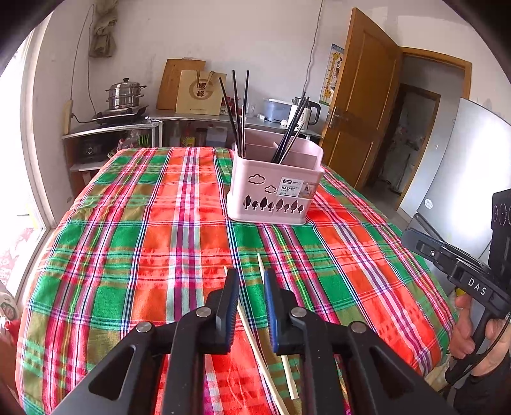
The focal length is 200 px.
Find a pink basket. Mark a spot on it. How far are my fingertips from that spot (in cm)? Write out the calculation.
Where the fingertips would meet: at (252, 274), depth ≈ 13.1 cm
Pink basket: at (267, 192), depth ≈ 31.3 cm
Ahead = object depth - fingertip depth = 31.3 - 13.1 = 18.2 cm
Right of the fingertips ≈ 2.3 cm
Down from the fingertips ≈ -8.5 cm
Distance = √(ahead² + right² + down²) = √(18.2² + 2.3² + (-8.5)²) = 20.2 cm
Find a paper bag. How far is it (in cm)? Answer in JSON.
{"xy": [199, 94], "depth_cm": 106.9}
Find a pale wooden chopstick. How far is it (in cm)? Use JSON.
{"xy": [291, 385], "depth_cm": 14.1}
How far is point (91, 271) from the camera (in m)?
0.188
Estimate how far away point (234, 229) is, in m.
0.308
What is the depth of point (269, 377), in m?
0.147
